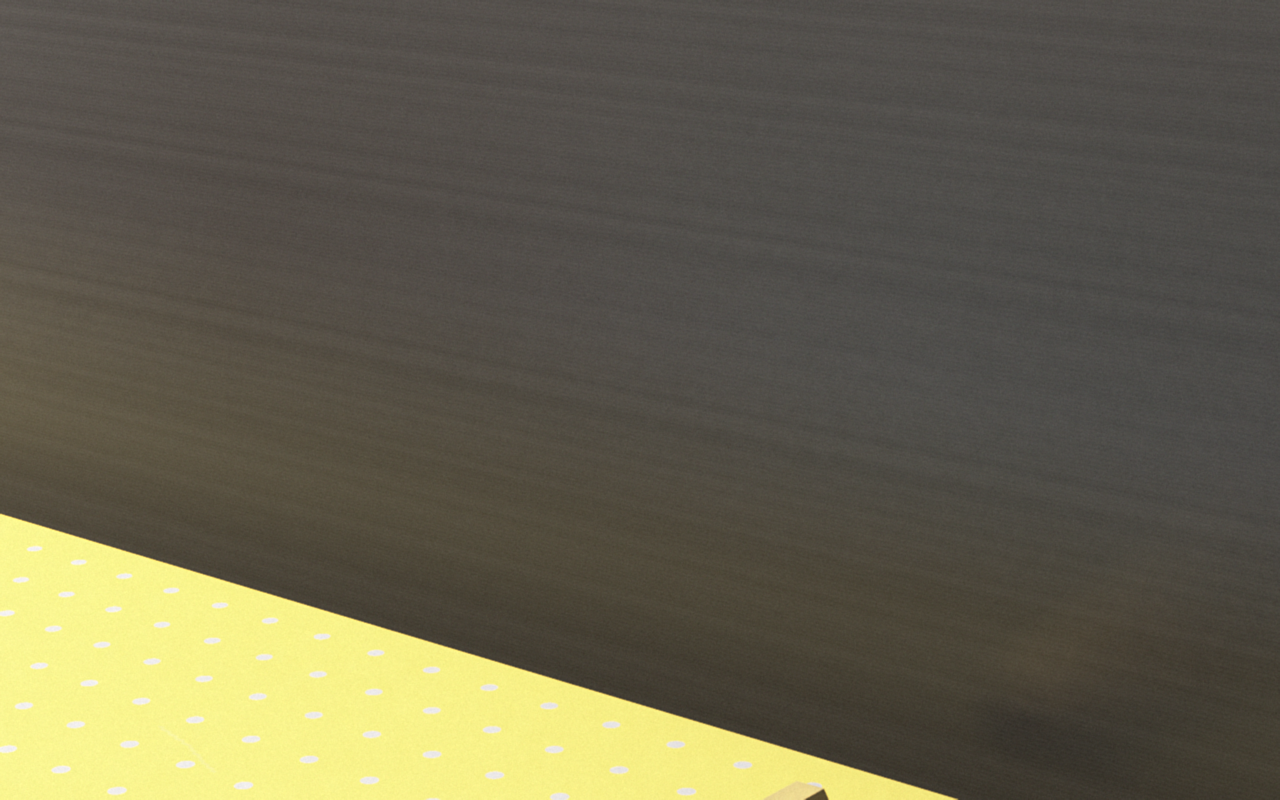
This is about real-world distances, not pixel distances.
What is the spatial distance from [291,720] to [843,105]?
133 millimetres

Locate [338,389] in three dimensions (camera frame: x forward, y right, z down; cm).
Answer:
(48.7, -5.2, -0.2)

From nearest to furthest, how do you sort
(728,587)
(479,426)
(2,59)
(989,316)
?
(989,316) → (728,587) → (479,426) → (2,59)

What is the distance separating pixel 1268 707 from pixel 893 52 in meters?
0.103

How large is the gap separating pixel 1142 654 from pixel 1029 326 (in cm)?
4.7

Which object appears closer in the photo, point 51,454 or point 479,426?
point 479,426

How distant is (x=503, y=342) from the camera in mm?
458

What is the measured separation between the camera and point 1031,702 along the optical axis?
403mm

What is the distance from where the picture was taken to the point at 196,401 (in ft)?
1.684

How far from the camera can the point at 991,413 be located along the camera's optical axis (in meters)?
0.398

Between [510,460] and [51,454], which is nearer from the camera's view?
[510,460]

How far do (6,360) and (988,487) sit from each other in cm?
22.8

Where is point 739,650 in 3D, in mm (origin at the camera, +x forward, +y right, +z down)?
(438, 15, 39)

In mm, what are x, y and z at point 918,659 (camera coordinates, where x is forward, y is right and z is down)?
(415, 41, 38)

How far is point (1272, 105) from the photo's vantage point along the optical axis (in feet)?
1.178

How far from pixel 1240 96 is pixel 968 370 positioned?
59 millimetres

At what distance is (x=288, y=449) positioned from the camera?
0.499 metres

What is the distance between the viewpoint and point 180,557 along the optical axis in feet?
1.725

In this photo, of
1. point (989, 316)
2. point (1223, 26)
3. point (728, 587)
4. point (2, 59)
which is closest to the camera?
point (1223, 26)

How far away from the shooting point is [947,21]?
0.389m

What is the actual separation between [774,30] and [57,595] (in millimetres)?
184

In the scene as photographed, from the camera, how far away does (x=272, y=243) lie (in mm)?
491
